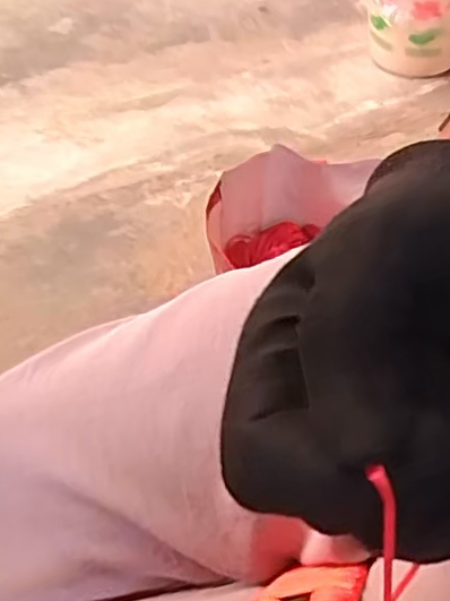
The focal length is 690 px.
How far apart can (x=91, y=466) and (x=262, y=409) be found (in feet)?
0.64

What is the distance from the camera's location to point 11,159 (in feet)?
3.58

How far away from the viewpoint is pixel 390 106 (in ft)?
3.44

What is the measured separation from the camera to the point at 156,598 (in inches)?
14.81

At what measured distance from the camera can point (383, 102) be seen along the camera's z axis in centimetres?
105.9

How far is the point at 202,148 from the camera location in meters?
1.04

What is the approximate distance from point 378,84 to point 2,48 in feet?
2.20

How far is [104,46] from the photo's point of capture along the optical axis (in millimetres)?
1206

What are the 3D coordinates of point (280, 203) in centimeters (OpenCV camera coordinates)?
(6.2, -10.9, 76.0)

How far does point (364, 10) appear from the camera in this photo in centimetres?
117.4

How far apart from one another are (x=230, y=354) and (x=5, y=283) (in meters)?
0.67

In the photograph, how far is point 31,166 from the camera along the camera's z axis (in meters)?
1.07

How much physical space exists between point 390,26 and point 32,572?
90.5cm

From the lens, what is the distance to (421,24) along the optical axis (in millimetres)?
974

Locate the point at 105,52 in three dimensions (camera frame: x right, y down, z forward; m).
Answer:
(-0.209, -0.435, 1.196)

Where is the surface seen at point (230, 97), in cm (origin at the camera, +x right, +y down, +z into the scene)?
(0.8, -33.1, 110.4)

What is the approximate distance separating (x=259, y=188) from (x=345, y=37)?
57.8cm

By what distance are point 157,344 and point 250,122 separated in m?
0.76
